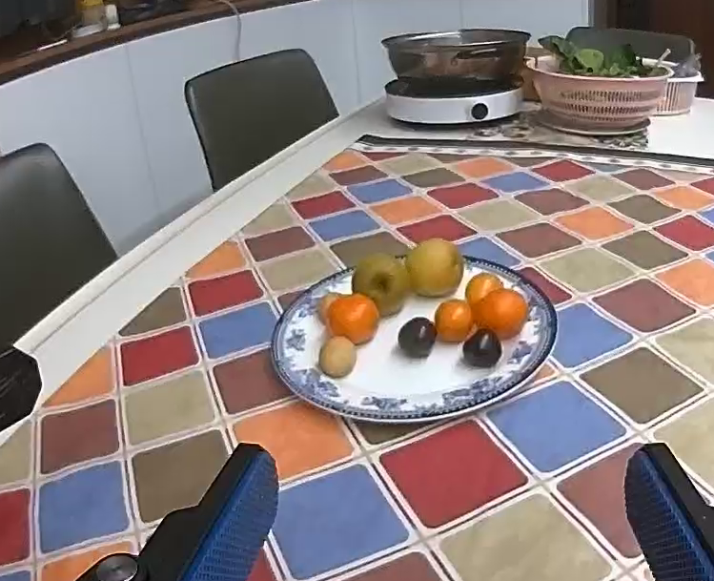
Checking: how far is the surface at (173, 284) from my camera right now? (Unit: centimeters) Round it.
That's 59 cm.
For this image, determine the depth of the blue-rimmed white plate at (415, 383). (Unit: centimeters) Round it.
The camera is 40 cm from the blue-rimmed white plate at (415, 383).
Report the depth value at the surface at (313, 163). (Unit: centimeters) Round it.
That's 87 cm.
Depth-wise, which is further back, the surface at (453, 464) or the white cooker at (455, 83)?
The white cooker at (455, 83).
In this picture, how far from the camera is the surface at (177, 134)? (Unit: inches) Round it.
The depth is 55 in.
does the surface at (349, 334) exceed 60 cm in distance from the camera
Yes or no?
No.
